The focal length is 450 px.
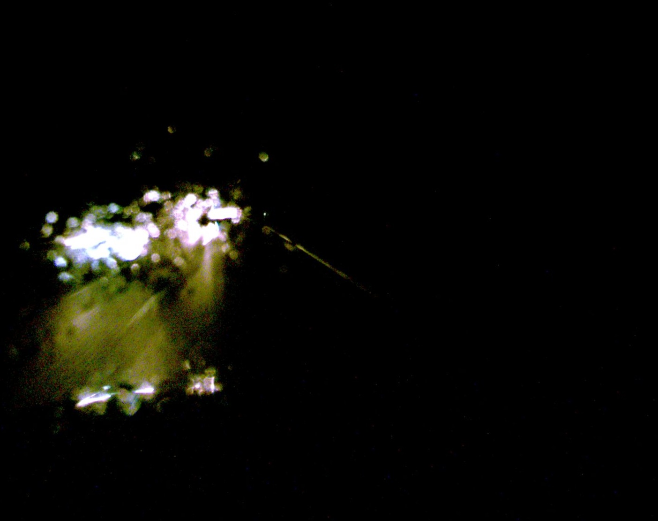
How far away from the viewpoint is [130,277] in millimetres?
11245

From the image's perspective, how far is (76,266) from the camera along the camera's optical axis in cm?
1083

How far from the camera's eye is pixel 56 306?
654cm

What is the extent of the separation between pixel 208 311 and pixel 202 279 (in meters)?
2.82

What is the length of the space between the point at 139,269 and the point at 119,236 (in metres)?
1.03

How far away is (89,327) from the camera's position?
5640 mm

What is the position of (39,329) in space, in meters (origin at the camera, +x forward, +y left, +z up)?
(5.37, 3.66, -0.91)

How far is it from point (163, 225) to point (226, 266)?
1981mm

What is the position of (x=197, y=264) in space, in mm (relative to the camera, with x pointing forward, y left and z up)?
(11606, 3384, -162)

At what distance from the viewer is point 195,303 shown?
7.12m

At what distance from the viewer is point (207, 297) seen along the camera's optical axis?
751 centimetres

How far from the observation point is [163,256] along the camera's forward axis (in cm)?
1153

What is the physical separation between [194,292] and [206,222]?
31991 millimetres

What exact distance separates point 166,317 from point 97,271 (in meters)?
5.70

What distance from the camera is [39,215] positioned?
37601mm

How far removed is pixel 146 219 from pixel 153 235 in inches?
20.4

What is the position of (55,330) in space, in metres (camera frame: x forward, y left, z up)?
(5.42, 3.45, -0.92)

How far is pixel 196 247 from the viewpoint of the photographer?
1721 cm
